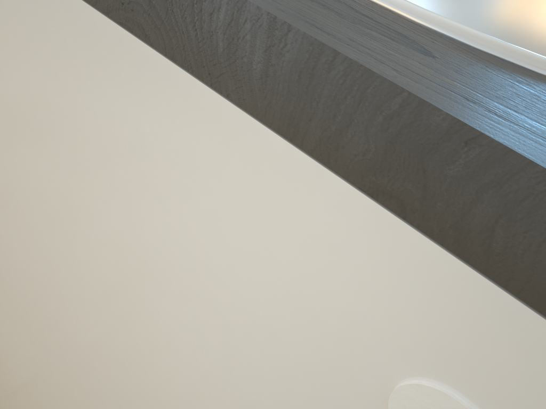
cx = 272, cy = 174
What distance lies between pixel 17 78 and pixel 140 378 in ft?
0.75

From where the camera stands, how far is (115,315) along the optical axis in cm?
34

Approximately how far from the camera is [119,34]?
22cm

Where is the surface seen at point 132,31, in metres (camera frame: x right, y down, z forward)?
(-0.06, -0.06, 0.21)

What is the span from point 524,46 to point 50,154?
474mm

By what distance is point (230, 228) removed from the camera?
22 cm

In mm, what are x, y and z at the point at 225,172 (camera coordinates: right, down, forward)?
(-21, -1, 207)

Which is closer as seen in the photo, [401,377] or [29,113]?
[401,377]

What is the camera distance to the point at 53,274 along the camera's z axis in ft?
1.27

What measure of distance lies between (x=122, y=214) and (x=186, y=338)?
84 millimetres

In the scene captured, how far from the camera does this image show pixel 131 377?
36 centimetres

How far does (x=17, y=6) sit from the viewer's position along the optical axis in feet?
0.88

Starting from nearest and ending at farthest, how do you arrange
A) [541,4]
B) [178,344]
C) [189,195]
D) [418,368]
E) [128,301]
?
[418,368], [189,195], [178,344], [128,301], [541,4]

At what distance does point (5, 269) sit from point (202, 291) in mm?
309

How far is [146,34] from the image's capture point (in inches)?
8.2

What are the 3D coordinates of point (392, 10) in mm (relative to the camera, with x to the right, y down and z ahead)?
(51, -71, 203)

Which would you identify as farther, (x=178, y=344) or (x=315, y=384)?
(x=178, y=344)

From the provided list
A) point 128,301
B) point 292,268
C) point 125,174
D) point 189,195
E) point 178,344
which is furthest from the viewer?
point 128,301

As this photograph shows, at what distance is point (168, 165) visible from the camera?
23 cm

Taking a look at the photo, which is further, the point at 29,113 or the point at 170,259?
the point at 29,113

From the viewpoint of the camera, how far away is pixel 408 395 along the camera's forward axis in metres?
0.18

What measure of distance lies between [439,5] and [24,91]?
44 centimetres

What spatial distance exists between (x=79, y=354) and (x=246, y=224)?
293mm
